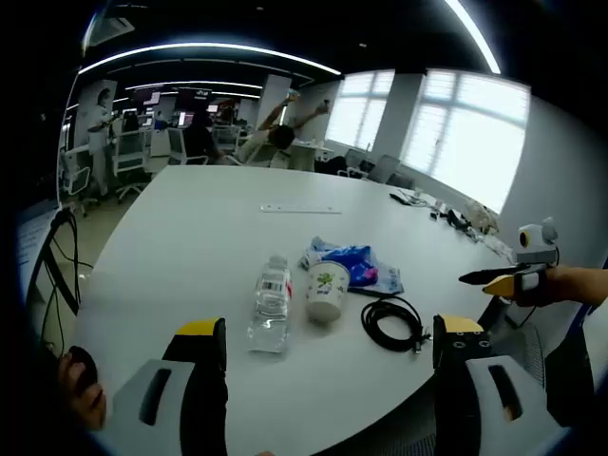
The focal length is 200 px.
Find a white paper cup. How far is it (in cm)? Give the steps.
Location: (330, 277)
Endpoints: (308, 289), (345, 293)
Apparent size = √((345 - 308)² + (293 - 289)²) = 37 px
Physical size ≈ 5.7 cm
Depth = focal length · physical size / apparent size = 200 · 5.7 / 37 = 30.8 cm
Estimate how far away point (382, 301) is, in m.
0.367
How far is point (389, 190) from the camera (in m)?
1.427
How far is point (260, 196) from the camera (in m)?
0.694
